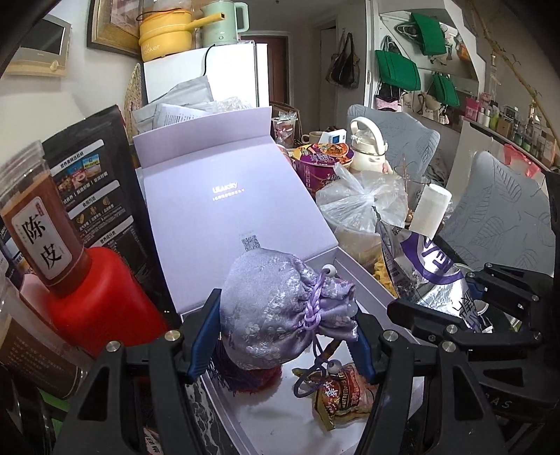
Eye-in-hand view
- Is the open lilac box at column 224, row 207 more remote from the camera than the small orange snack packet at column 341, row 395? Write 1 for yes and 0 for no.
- 1
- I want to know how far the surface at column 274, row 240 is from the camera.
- That's 26.6 cm.
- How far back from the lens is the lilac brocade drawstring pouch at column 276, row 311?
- Close to 8.3 cm.
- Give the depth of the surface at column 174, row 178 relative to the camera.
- It's 27.2 cm away.
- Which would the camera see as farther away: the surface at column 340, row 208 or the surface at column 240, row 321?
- The surface at column 340, row 208 is further away.
